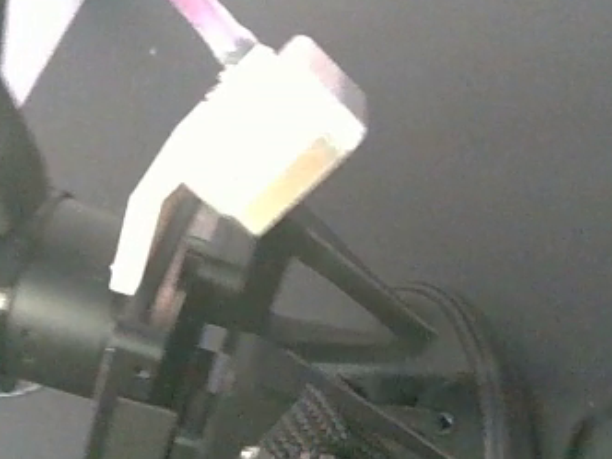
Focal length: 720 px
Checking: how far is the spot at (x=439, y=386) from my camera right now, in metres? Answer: 0.293
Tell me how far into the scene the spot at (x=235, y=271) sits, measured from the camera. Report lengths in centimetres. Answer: 20.2
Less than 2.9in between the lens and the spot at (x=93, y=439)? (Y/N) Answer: N.
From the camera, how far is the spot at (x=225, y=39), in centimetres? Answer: 18.4
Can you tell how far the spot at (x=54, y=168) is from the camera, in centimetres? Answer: 66.4
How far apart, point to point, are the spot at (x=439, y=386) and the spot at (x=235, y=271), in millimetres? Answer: 128
